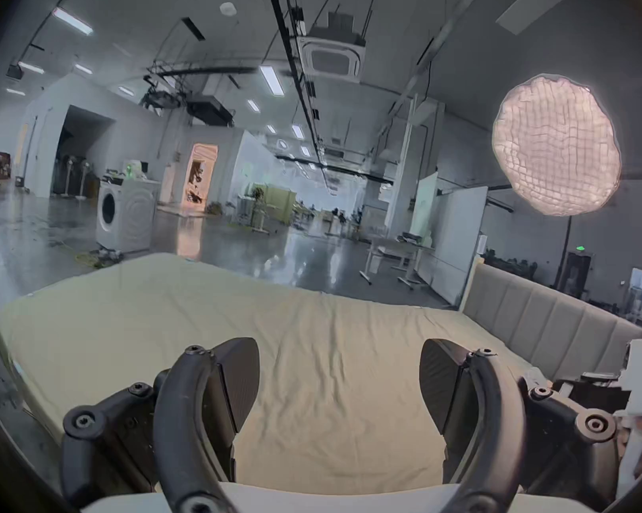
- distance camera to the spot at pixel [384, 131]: 7.119 m
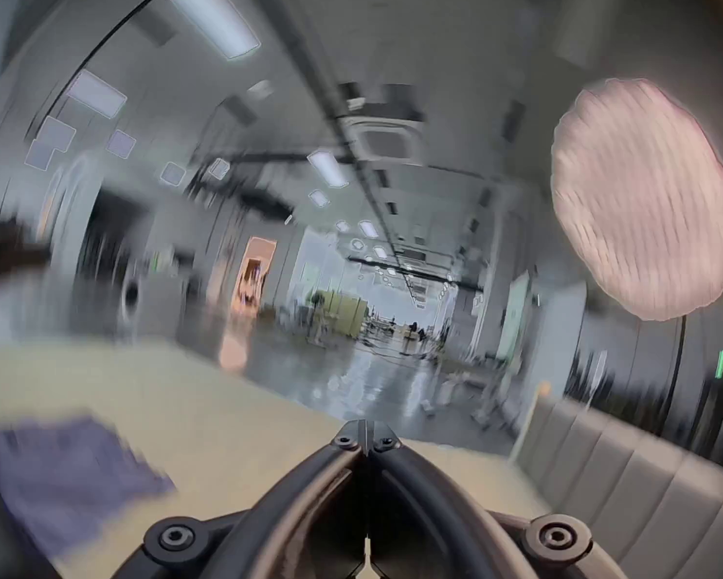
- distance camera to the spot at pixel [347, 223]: 7.903 m
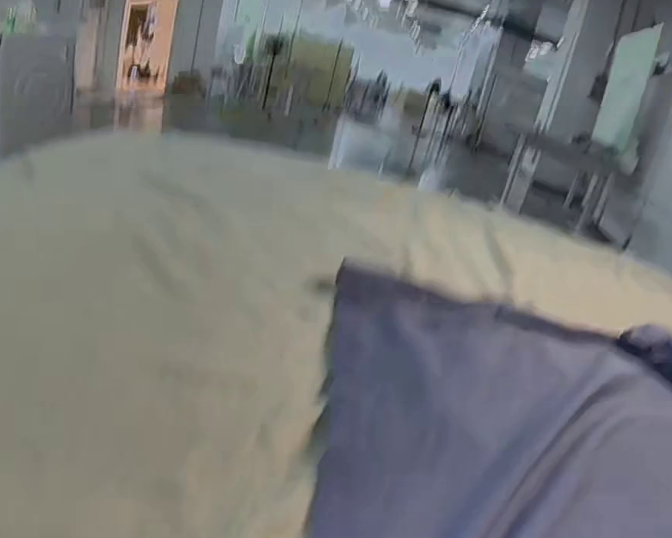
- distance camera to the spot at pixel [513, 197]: 3.828 m
